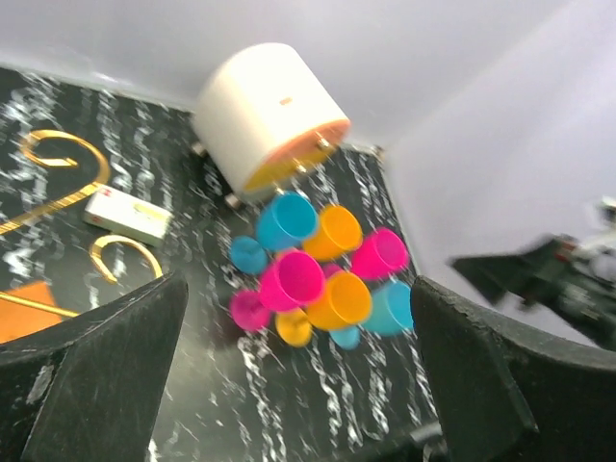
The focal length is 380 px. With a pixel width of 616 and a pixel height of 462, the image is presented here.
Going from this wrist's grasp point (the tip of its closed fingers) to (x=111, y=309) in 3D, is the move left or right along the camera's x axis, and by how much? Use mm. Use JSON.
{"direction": "left", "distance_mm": 50}

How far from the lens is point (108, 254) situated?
57.0 centimetres

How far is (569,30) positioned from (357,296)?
717 mm

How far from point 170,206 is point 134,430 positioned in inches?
23.65

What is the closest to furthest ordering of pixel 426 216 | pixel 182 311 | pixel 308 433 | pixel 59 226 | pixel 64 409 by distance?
pixel 64 409
pixel 182 311
pixel 59 226
pixel 308 433
pixel 426 216

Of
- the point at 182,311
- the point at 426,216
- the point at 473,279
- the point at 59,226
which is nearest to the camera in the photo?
the point at 182,311

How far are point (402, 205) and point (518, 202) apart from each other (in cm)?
32.2

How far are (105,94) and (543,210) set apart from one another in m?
0.90

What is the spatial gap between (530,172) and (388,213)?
0.35 meters

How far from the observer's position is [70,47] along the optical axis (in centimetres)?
64.2

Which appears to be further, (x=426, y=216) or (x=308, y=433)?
(x=426, y=216)

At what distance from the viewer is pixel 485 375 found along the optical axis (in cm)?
8.7

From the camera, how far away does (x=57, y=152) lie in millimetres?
596

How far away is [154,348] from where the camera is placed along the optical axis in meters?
0.12

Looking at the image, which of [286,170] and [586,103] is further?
[586,103]

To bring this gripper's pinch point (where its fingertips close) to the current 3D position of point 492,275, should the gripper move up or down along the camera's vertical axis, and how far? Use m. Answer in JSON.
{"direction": "down", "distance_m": 0.030}

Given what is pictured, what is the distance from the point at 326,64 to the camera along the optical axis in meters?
0.82

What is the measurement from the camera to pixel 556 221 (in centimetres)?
76.5

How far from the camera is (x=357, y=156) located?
1.07m

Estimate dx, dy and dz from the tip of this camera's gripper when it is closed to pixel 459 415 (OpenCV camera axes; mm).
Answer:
(45, 30, -48)

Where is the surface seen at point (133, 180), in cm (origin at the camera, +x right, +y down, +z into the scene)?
(-28.9, -9.2, 64.8)

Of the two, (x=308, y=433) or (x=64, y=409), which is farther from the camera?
(x=308, y=433)

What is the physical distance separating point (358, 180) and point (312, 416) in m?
0.61

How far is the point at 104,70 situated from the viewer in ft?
2.28

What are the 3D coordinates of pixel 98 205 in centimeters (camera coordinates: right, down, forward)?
(-30.2, -4.2, 55.9)

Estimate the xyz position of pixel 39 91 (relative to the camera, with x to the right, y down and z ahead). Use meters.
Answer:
(-0.439, -0.238, 0.626)

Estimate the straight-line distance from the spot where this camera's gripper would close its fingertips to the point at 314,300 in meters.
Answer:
0.40
